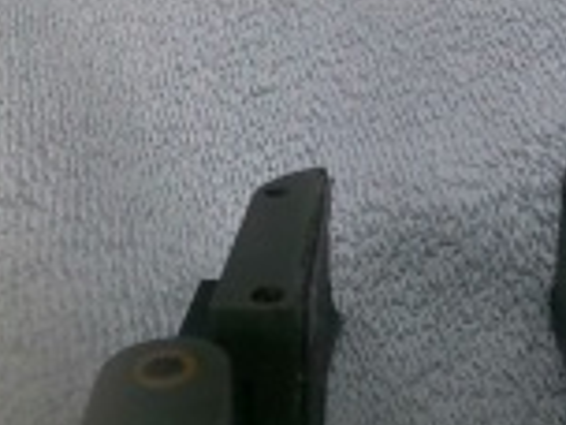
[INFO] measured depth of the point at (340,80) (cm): 13.9
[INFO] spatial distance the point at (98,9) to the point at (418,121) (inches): 3.0
